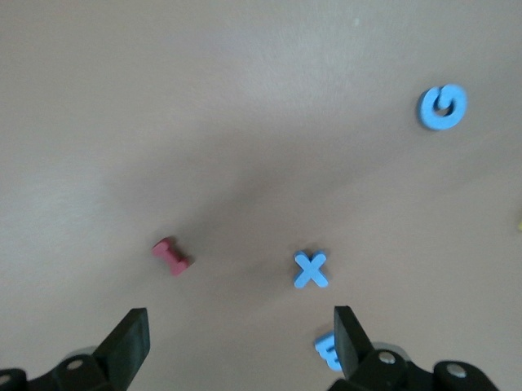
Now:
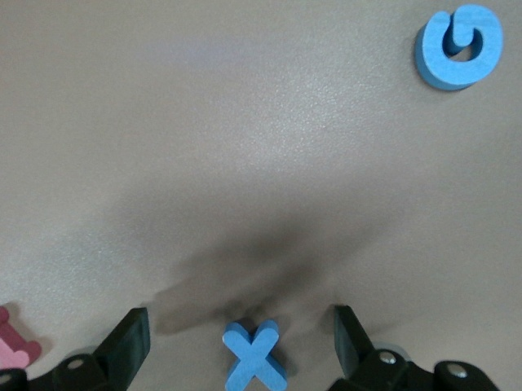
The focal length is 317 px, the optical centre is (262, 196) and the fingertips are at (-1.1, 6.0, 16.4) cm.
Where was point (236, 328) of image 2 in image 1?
[302, 253]
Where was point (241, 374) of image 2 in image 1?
[303, 277]
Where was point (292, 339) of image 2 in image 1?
[331, 261]
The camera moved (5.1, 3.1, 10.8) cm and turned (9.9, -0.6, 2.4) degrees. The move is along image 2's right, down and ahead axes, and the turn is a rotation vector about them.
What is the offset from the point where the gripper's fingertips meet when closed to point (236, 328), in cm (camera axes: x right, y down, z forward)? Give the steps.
Match in image 1: (302, 253)
Lens distortion: small
Corrected for the turn = (302, 253) rotated by (-9.9, 0.6, -2.4) degrees = (311, 310)
Parallax in x = 311 - 236 = 75 px
Pixels from centre = 311 - 262 = 49 px
Depth = (focal length × move right - pixels from centre × move ahead) / parallax = (317 × 5.1 - 49 × 10.8) / 75 = (1616.7 - 529.2) / 75 = 1087.5 / 75 = 14.5 cm
Right of the camera = (x - centre x) × depth / focal length = (236 - 262) × 14.5 / 317 = -1.2 cm
Down from the camera = (y - centre y) × depth / focal length = (328 - 196) × 14.5 / 317 = 6.0 cm
From the fingertips = (right, down, depth) - fingertips = (-1.2, 6.0, 14.5) - (-1.1, 6.0, 16.4) = (-0.1, 0.0, -1.9) cm
Would the fingertips close on that exact spot? yes
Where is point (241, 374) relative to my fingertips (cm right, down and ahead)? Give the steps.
Match in image 1: (303, 277)
Lens distortion: small
Corrected for the turn = (303, 277) rotated by (-9.9, 0.6, -2.4) degrees = (314, 337)
Parallax in x = 314 - 241 = 73 px
Pixels from centre = 314 - 262 = 52 px
Depth = (focal length × move right - pixels from centre × move ahead) / parallax = (317 × 5.1 - 52 × 10.8) / 73 = (1616.7 - 561.6) / 73 = 1055.1 / 73 = 14.5 cm
Right of the camera = (x - centre x) × depth / focal length = (241 - 262) × 14.5 / 317 = -1.0 cm
Down from the camera = (y - centre y) × depth / focal length = (374 - 196) × 14.5 / 317 = 8.1 cm
From the fingertips = (right, down, depth) - fingertips = (-1.0, 8.1, 14.5) - (-1.1, 6.0, 16.4) = (0.1, 2.1, -1.9) cm
Would the fingertips close on that exact spot? no
